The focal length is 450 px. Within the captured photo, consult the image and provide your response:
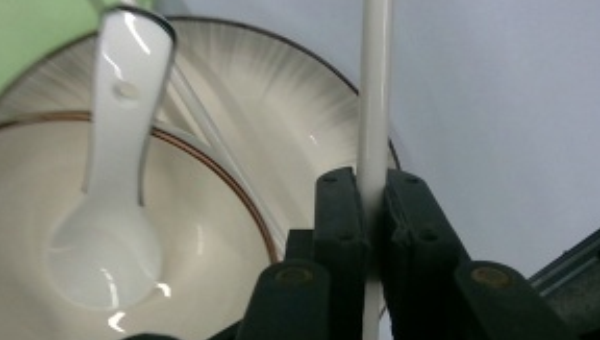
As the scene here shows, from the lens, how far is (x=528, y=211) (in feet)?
0.823

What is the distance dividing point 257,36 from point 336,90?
0.038 metres

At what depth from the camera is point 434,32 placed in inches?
8.56

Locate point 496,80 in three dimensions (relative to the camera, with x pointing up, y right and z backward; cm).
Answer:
(4.6, 10.2, -22.9)

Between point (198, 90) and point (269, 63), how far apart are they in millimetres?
33

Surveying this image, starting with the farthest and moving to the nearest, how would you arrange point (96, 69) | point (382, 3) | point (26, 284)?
point (26, 284)
point (96, 69)
point (382, 3)

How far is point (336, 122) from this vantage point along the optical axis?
19.9 centimetres

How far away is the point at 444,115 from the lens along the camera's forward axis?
228mm

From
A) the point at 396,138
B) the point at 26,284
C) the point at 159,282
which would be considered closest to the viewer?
the point at 26,284

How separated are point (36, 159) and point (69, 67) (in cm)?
3.8

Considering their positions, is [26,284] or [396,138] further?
[396,138]

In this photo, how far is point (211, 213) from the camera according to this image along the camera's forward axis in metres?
0.198

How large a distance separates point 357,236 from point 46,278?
160 millimetres

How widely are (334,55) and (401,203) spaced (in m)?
0.139

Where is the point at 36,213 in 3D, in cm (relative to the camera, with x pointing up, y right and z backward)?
(-1.7, -9.9, -17.6)

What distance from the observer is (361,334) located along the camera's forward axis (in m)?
0.079

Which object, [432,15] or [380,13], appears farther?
[432,15]

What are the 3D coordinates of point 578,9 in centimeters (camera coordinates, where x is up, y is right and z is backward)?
(8.4, 14.6, -22.9)

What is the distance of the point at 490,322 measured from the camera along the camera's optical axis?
6.0 cm

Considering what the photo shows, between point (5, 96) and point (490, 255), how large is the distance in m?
0.242

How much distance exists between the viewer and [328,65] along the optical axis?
0.181m

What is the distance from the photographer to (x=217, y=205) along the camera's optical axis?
19.5 cm

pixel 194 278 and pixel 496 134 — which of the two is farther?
pixel 496 134
